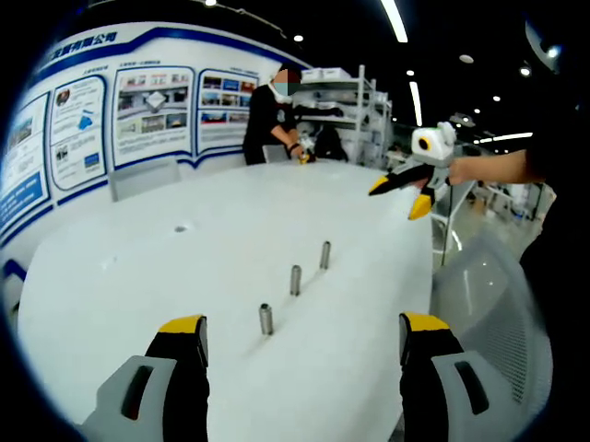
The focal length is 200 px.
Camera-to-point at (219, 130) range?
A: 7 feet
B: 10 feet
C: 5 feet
A
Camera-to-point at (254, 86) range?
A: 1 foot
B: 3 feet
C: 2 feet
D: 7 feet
D
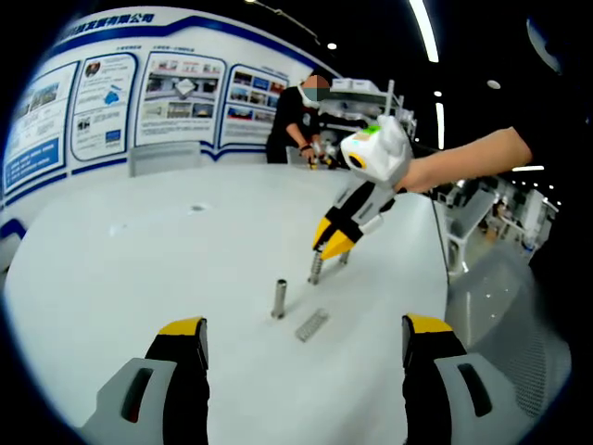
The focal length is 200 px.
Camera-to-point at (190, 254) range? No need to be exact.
1 foot
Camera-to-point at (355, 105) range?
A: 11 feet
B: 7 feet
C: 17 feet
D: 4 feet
A
